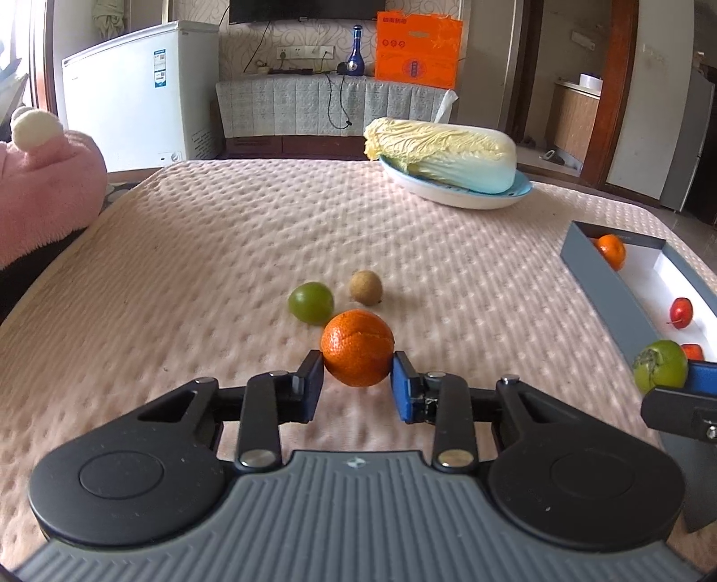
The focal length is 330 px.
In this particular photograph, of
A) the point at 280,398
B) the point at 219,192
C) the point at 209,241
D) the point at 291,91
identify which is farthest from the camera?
the point at 291,91

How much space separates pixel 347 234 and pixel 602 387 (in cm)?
24.8

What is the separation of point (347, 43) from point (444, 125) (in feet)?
5.680

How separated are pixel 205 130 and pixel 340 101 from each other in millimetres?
764

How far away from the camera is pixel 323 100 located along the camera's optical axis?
1480 mm

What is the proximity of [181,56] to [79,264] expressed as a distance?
4.845 feet

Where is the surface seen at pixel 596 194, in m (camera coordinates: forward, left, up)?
(2.020, -1.835, 0.658)

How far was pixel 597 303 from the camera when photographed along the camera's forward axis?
23.4 cm

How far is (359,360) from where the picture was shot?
0.141 meters

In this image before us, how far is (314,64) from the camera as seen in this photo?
66.80 inches

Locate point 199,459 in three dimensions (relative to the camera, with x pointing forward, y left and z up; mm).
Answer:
(56, 32, -37)

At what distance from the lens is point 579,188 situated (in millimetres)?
2078

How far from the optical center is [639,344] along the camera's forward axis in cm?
17.5

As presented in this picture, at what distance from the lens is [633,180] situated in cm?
201.4

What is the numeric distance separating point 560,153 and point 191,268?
353.7 cm

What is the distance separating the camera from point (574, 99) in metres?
2.348

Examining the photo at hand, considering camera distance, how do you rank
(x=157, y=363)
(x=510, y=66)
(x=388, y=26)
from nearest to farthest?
(x=157, y=363), (x=388, y=26), (x=510, y=66)

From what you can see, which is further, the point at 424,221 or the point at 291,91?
the point at 291,91

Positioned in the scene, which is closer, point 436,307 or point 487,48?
point 436,307

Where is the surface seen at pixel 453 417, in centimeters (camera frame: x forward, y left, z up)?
(7.7, -2.4, -3.4)

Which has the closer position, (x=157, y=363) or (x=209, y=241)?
(x=157, y=363)

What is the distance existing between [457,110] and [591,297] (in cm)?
195.7

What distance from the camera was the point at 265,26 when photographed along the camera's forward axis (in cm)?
152.7
